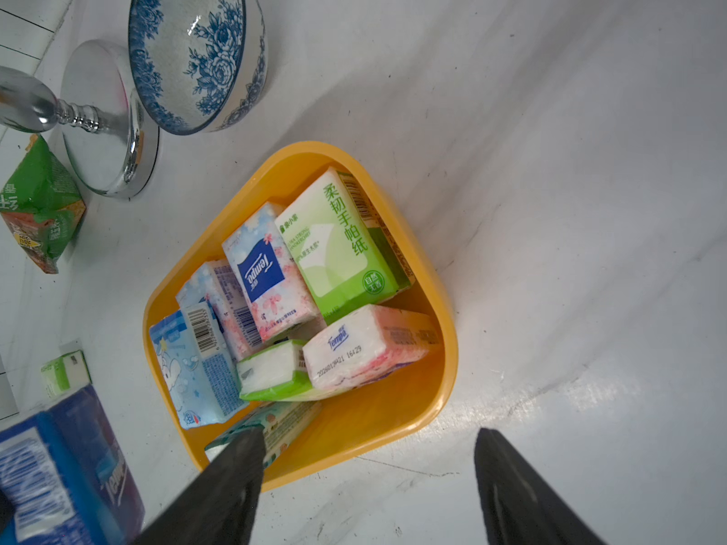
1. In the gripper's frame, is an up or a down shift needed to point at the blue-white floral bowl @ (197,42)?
Up.
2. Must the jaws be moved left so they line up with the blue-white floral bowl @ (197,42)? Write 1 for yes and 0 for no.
1
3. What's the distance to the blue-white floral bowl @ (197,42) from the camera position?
25.0 centimeters.
